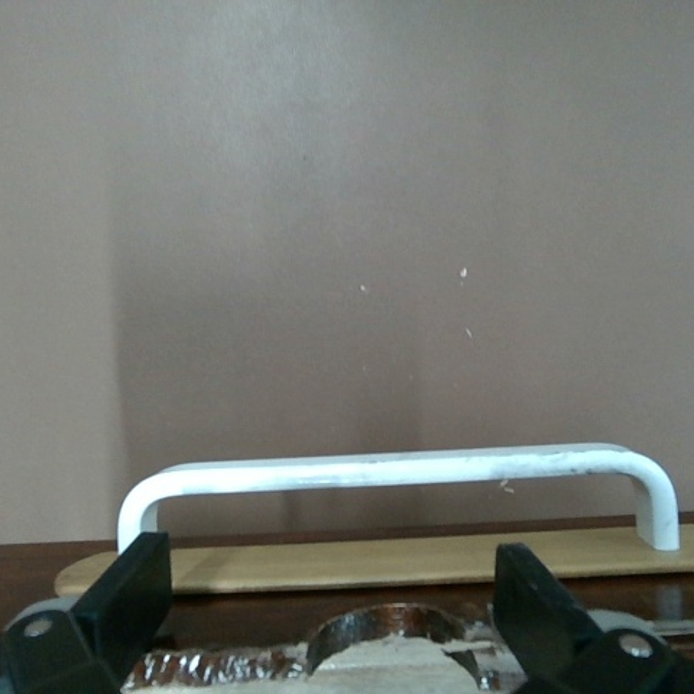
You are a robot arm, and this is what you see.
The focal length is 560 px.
<question>how far is the drawer at (395, 555) off the gripper centerline, left or right in millimetres?</question>
<answer>18 millimeters to the right</answer>
<question>What forward distance along the tool axis separates the fingertips from the drawer at (395, 555) in millimetres?</question>
<answer>approx. 17 millimeters</answer>
